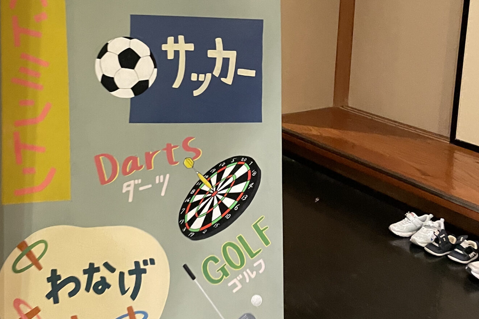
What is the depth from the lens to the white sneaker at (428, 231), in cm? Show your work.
Opposite edges: (440, 219), (416, 245)
True span parallel to the image plane ≈ 15.5 cm
Apparent span = √((440 - 416)² + (245 - 219)²) = 35 px
Focal length ≈ 700 px
Depth = focal length · true span / apparent span = 700 · 15.5 / 35 = 310.0 cm
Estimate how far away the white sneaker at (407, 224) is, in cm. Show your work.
Opposite edges: (399, 236), (430, 214)
True span parallel to the image plane ≈ 17.2 cm
Apparent span = √((430 - 399)² + (236 - 214)²) = 38 px
Depth = focal length · true span / apparent span = 700 · 17.2 / 38 = 316.8 cm
